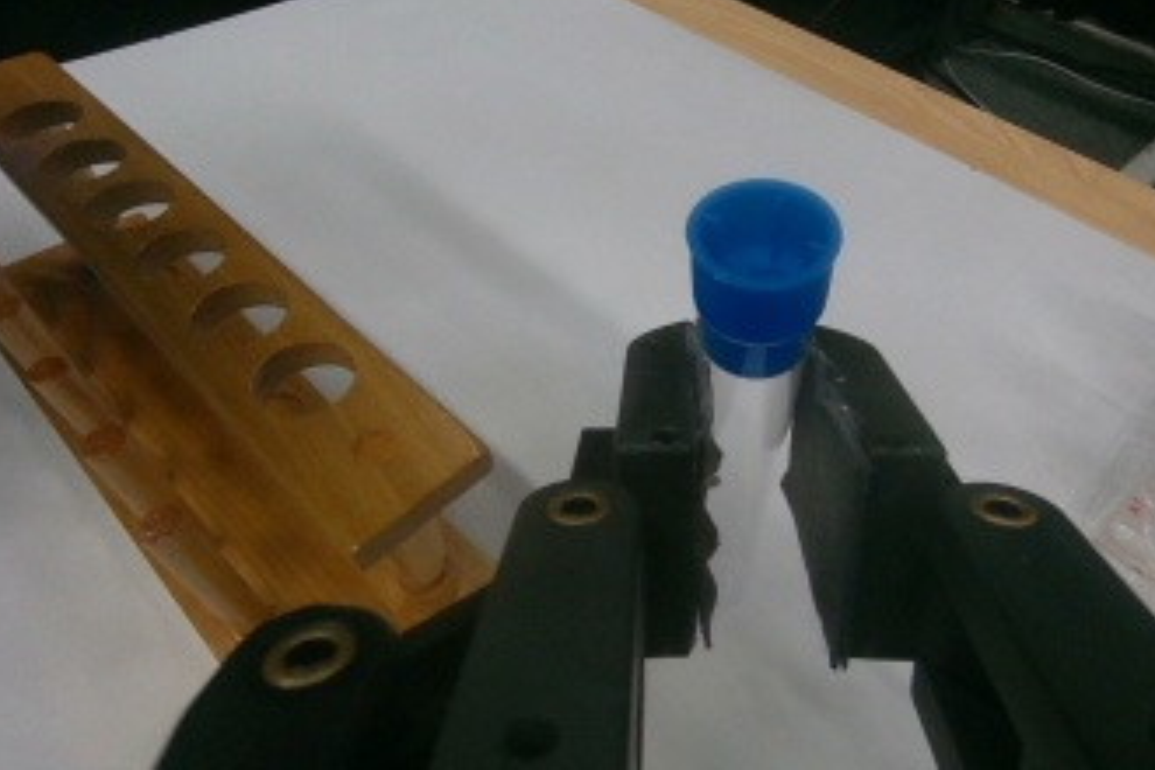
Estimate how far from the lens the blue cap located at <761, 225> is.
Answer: About 7.0 cm
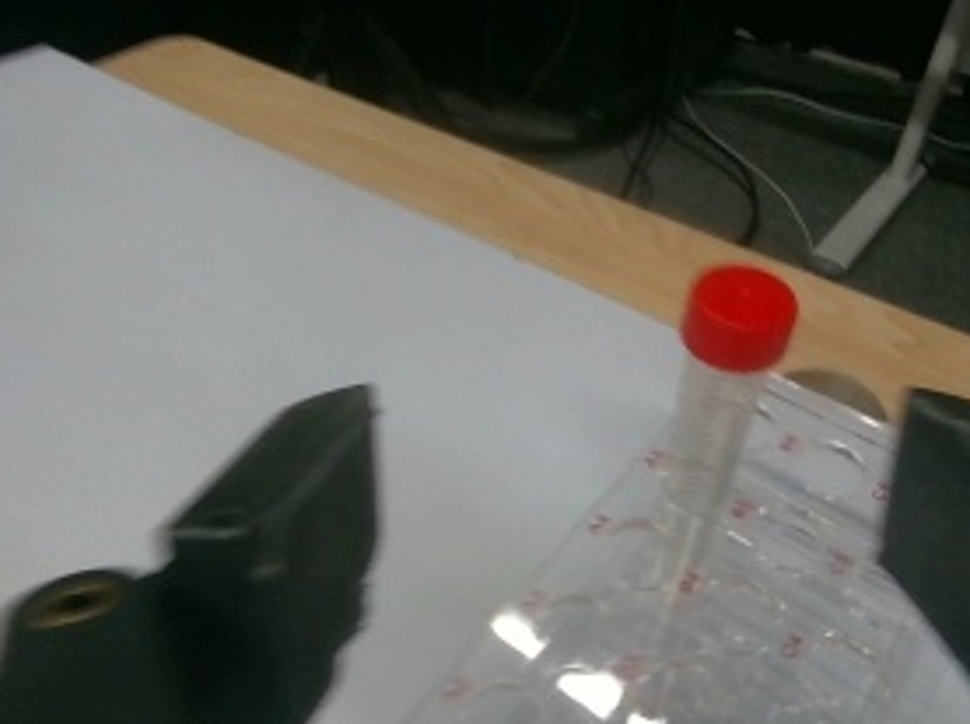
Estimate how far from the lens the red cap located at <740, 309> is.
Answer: About 14.1 cm
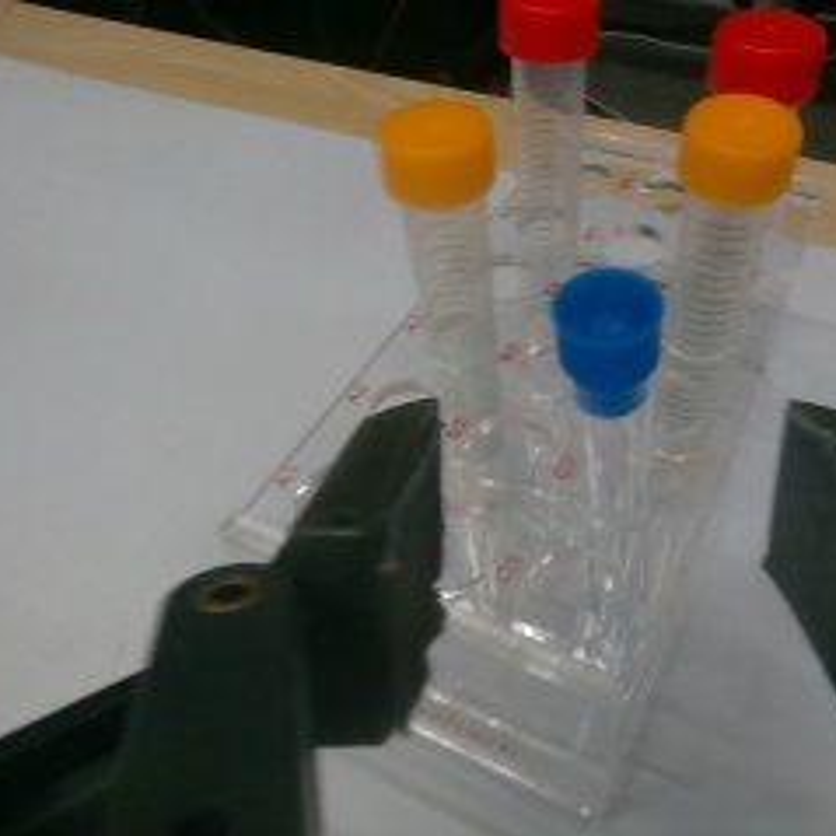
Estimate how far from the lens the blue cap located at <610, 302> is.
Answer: About 11.2 cm
